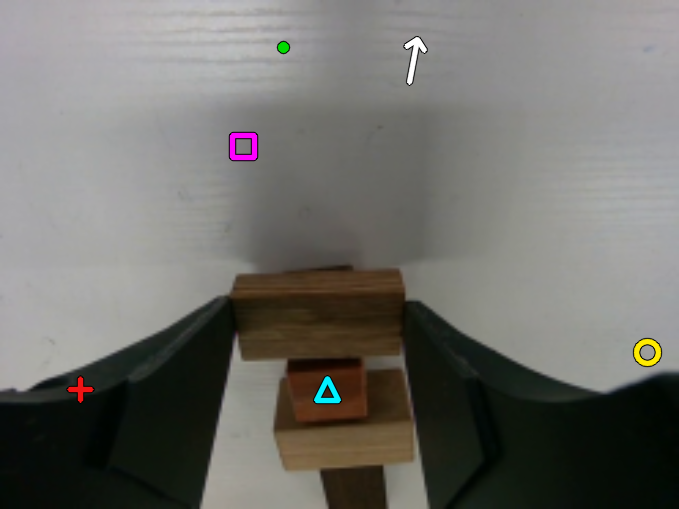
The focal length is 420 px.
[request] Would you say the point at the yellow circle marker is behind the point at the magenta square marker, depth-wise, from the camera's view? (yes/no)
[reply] yes
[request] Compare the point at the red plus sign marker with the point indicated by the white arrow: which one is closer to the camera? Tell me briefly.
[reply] The closer one is the point at the red plus sign marker.
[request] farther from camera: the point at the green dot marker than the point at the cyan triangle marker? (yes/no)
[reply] no
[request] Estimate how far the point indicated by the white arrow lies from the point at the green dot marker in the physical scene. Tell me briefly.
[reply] Around 4.1 centimeters, point to point.
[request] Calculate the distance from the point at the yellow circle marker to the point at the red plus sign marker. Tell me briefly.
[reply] 22.5 centimeters or so.
